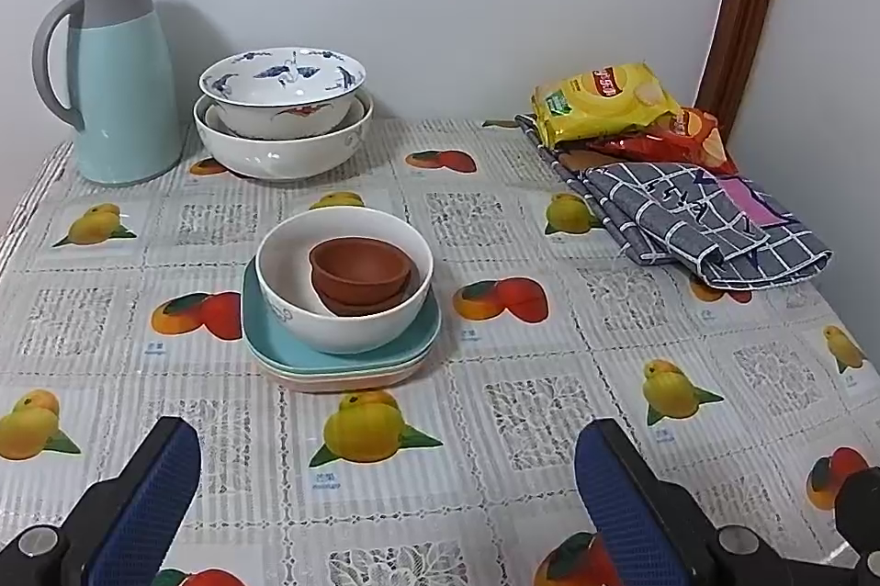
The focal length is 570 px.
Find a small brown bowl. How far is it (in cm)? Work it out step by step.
Position in the image: (361, 270)
Edges: (311, 277), (412, 277)
Span in the image = 412 - 311 = 101 px
Real span: about 6.9 cm
Depth = focal length * real span / span in the image = 570 * 6.9 / 101 = 38.9 cm
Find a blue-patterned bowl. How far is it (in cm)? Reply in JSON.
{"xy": [283, 88], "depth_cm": 65.3}
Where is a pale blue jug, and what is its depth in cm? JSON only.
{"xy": [118, 73], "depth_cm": 50.2}
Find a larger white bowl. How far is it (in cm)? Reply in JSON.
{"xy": [285, 146], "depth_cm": 52.7}
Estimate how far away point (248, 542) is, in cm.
30.1
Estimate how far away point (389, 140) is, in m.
0.686
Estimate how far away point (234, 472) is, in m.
0.336
